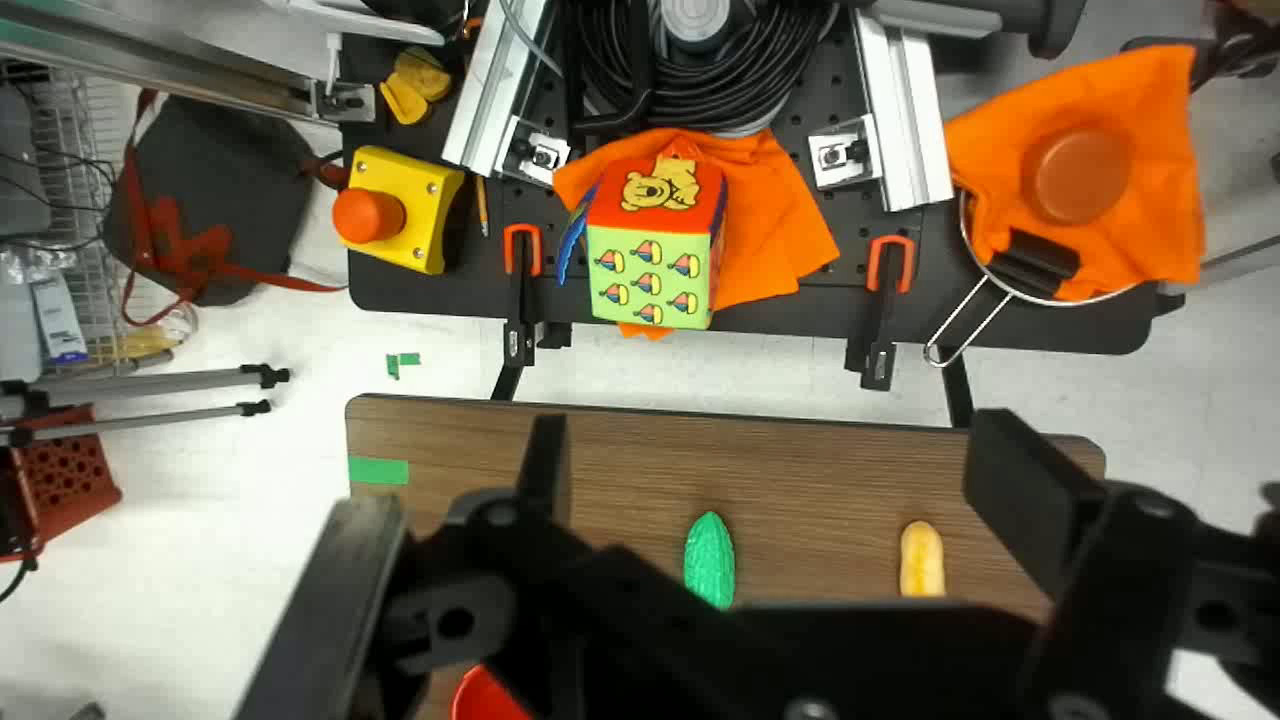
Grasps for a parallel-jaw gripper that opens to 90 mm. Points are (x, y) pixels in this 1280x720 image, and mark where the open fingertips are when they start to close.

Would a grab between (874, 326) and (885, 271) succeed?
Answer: No

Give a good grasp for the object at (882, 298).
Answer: [[854, 304], [906, 309]]

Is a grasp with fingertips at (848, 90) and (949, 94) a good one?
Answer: Yes

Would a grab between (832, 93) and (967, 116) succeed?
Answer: Yes

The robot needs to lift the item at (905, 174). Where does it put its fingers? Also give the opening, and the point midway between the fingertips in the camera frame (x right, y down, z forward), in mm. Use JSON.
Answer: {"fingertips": [[837, 143], [966, 165]], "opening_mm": 85, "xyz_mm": [174, -138, 490]}

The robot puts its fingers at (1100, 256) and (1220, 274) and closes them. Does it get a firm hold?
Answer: Yes

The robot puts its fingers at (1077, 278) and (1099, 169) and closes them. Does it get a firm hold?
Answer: No

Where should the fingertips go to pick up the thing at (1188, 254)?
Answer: [[1055, 315], [1081, 241]]

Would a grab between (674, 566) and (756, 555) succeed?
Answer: Yes

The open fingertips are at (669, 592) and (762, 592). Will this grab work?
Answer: No

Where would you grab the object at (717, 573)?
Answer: [[675, 540], [747, 545]]

